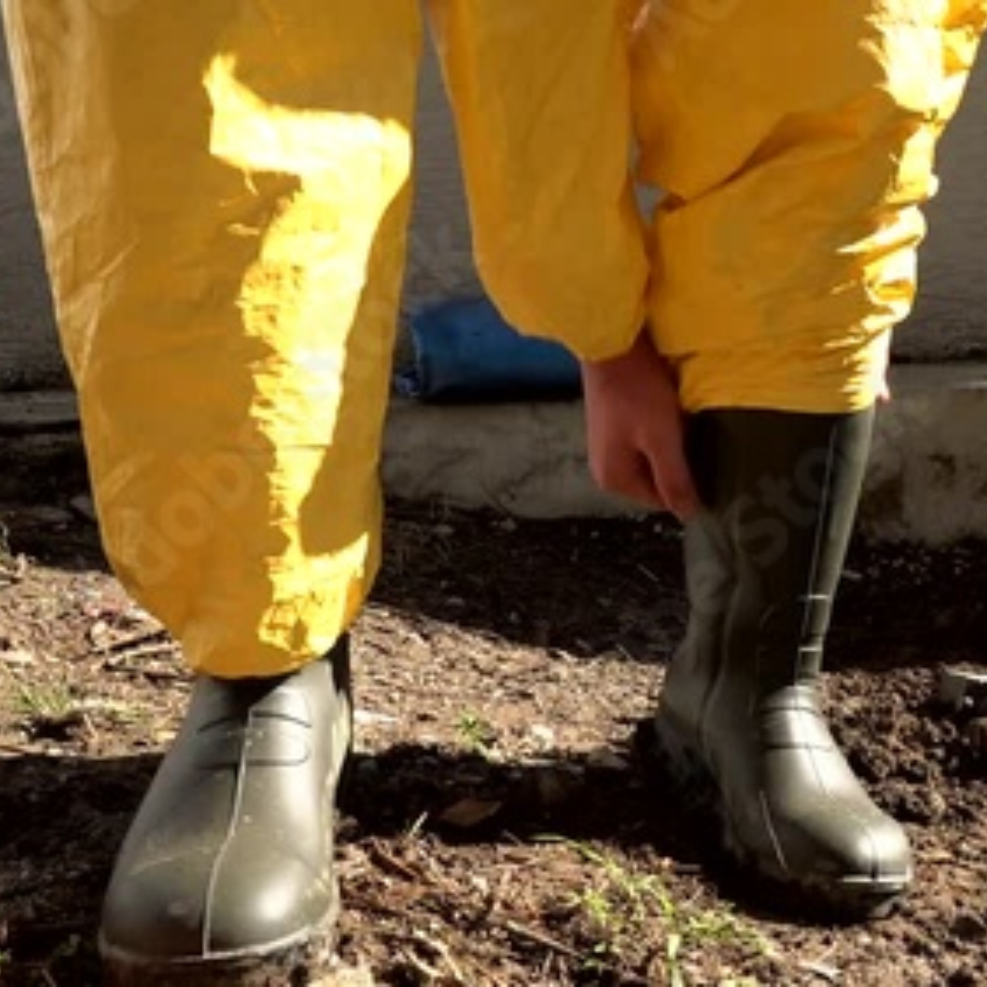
the black rubber boot at pixel (775, 663) grasp width (meters) = 0.11
the black rubber boot at pixel (775, 663) actual length (meters) = 0.34
